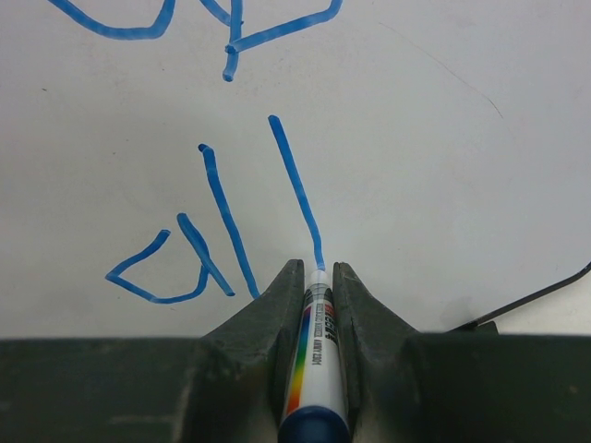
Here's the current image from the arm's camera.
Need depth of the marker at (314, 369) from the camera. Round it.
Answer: Approximately 8 centimeters.
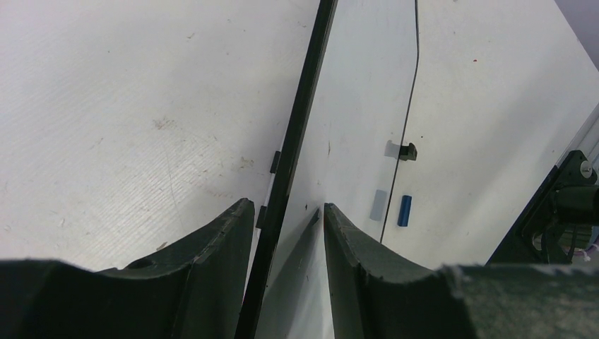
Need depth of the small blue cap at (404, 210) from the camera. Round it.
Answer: Approximately 40 centimeters.
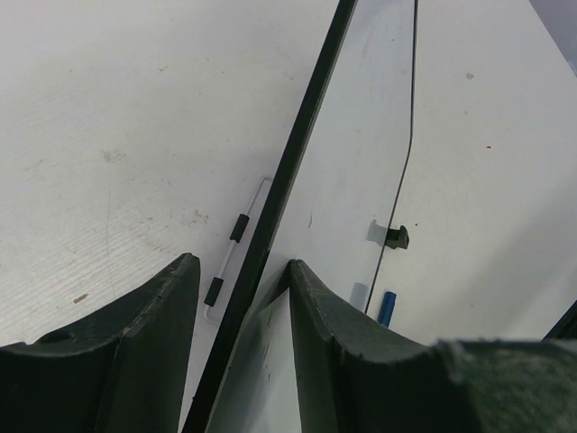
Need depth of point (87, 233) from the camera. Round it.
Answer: Approximately 33 centimeters.
